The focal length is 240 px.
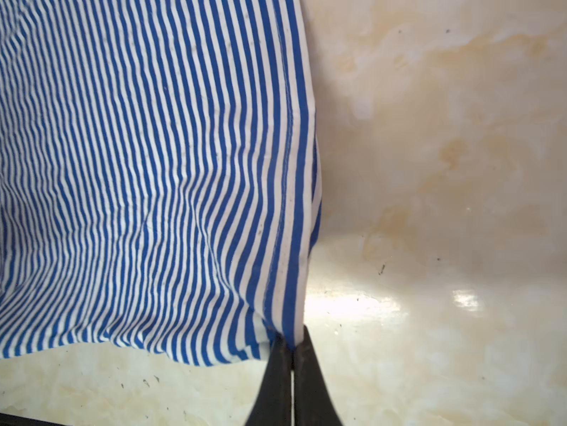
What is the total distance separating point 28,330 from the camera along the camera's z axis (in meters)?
0.25

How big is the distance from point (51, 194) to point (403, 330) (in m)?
0.32

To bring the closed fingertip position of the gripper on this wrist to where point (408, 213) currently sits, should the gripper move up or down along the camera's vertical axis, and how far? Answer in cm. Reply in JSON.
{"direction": "up", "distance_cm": 4.7}

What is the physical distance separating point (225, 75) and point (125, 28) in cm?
10.2

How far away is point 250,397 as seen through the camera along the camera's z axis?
190 millimetres

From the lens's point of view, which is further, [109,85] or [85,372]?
[85,372]

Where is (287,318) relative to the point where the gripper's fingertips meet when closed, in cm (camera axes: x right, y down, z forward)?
(-0.1, -0.4, 1.0)

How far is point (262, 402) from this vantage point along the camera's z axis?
6.2 centimetres

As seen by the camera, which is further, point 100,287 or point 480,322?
point 100,287

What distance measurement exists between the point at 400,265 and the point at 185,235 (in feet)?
0.50

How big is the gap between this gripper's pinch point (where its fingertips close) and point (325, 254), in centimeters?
7.1

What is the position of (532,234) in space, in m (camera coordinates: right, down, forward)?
(0.131, 0.011, 0.120)

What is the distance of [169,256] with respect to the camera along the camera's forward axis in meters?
0.19

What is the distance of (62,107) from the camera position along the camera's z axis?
0.22m

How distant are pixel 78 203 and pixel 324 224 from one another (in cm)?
22.3

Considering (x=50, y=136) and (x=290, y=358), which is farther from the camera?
(x=50, y=136)

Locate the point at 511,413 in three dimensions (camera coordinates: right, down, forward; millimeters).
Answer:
(127, 104, 132)

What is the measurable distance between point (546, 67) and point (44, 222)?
395 mm

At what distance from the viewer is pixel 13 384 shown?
0.994 ft

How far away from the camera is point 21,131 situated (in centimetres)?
24.1

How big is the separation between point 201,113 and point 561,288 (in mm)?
233

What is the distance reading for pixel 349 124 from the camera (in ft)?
0.48

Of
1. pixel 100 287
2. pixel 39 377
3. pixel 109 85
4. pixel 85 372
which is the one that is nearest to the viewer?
pixel 109 85

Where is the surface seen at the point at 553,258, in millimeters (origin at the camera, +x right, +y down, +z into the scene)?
(140, 22, 119)

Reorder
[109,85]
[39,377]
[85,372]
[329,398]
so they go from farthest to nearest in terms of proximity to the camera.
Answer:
[39,377], [85,372], [109,85], [329,398]

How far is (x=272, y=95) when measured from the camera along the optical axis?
155 mm

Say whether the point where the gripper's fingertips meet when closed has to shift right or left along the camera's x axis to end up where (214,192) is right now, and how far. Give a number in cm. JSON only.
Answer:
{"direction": "left", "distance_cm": 5.1}
